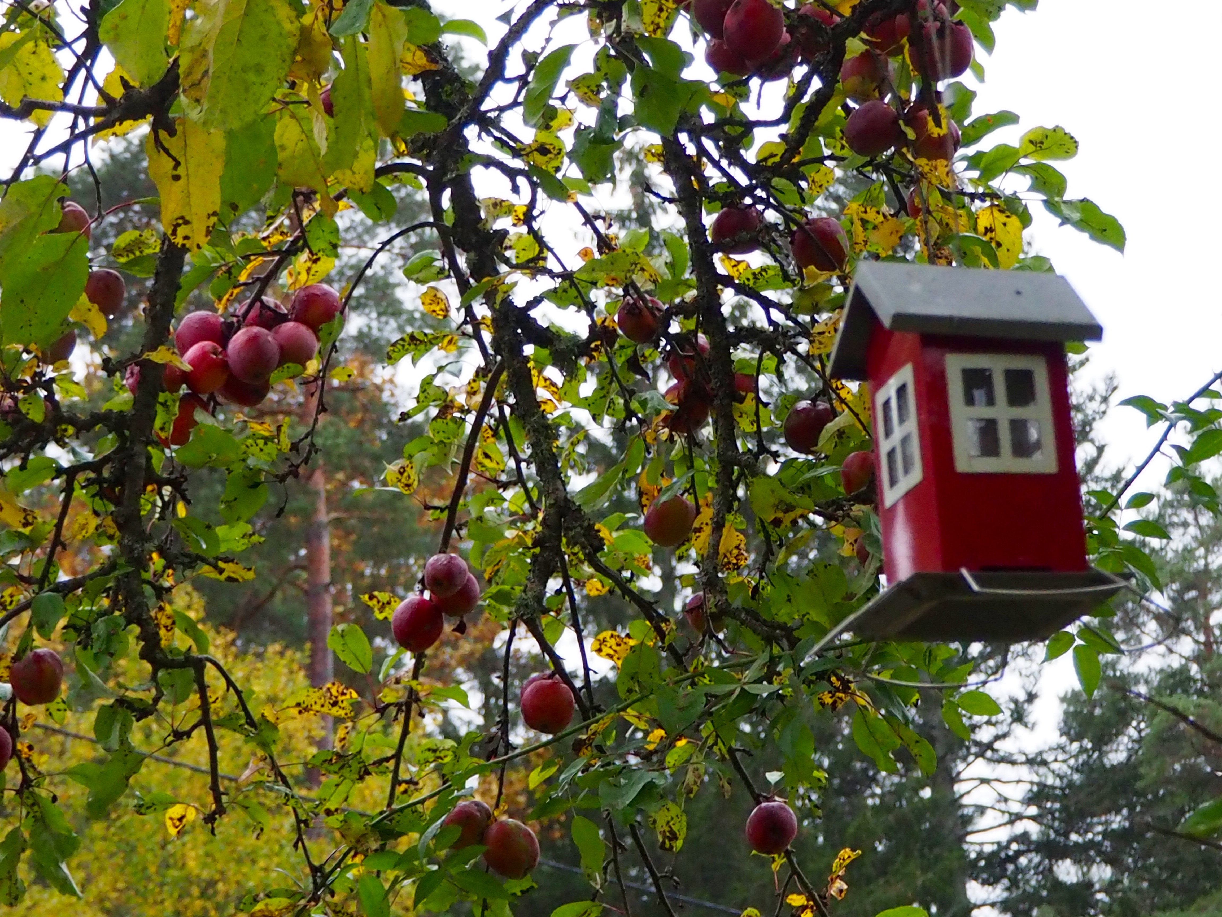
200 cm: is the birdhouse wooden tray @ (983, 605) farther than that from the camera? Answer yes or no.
No.

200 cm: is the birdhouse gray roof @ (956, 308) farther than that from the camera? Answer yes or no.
No.

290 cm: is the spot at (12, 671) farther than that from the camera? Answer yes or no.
No.

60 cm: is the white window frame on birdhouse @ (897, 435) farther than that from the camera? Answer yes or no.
Yes.

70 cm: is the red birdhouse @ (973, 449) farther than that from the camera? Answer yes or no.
Yes.

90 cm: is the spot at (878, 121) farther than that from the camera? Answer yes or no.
Yes.

